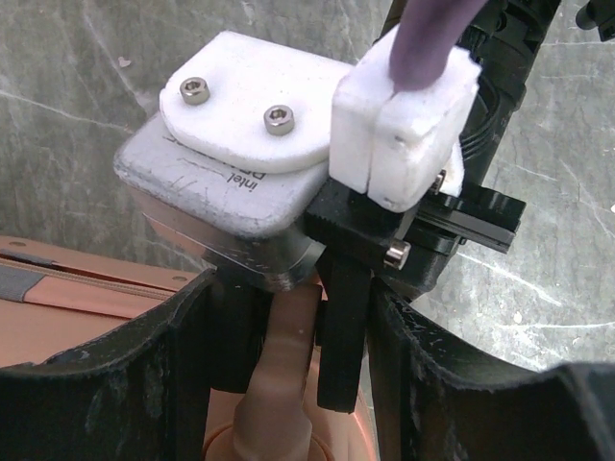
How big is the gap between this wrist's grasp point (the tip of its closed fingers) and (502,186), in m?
0.220

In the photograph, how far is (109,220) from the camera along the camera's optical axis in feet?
1.099

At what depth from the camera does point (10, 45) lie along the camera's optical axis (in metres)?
0.328

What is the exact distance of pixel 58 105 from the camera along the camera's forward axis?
12.97 inches

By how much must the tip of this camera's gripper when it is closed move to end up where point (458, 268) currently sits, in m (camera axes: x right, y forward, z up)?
(0.119, 0.163, -0.010)

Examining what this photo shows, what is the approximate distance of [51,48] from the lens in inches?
12.82

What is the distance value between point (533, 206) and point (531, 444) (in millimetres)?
298

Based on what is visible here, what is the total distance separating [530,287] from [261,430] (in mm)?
261

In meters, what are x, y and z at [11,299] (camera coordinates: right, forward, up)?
(-0.136, 0.190, -0.032)

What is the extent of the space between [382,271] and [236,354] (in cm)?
5.1

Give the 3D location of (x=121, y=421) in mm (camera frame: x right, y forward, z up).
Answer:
(-31, 68, -31)

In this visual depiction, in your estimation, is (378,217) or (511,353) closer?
(378,217)

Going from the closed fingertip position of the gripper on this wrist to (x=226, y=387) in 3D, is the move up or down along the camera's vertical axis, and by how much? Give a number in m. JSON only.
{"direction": "down", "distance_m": 0.028}

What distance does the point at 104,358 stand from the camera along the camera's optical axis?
76mm

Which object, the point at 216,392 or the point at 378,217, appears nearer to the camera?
the point at 378,217

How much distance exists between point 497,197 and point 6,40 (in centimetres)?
38.6

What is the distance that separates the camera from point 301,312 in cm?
12.9

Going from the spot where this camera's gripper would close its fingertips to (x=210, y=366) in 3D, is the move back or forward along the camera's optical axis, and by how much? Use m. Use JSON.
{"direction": "back", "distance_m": 0.027}

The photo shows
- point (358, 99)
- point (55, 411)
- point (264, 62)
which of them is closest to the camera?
point (55, 411)

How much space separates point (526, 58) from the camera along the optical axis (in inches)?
5.44

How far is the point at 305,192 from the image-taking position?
0.095 metres

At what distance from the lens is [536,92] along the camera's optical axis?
295mm

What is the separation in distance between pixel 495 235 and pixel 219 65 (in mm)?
88

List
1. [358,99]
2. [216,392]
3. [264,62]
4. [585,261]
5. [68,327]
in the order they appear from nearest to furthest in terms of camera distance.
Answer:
[358,99] → [264,62] → [216,392] → [68,327] → [585,261]

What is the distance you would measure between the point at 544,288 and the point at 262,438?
26.7 centimetres

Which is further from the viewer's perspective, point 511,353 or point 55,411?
point 511,353

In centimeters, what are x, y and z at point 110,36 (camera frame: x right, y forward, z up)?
(-15.2, 32.0, 14.9)
